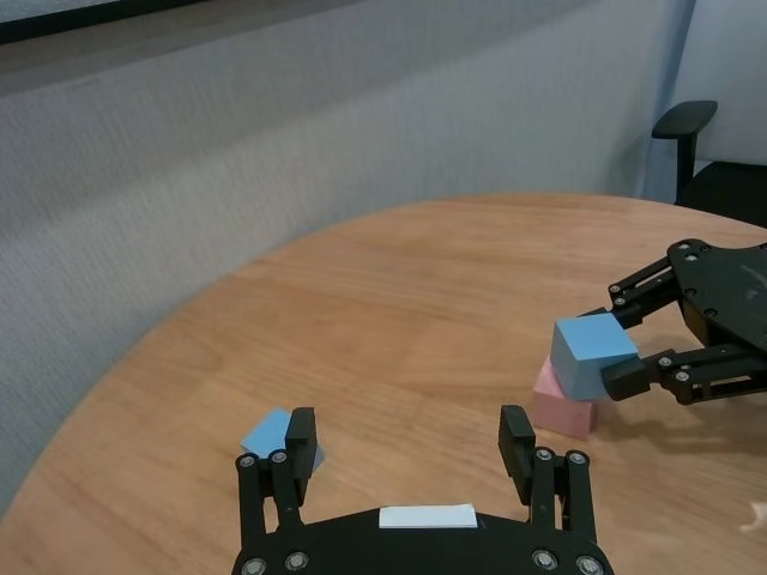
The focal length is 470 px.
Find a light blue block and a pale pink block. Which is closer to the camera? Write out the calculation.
Light blue block: at (590, 342), depth ≈ 23.0 cm
Pale pink block: at (557, 413), depth ≈ 25.8 cm
Depths: 23.0 < 25.8
Answer: light blue block
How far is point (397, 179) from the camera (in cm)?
62.8
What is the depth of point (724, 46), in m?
1.029
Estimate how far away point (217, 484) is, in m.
0.281
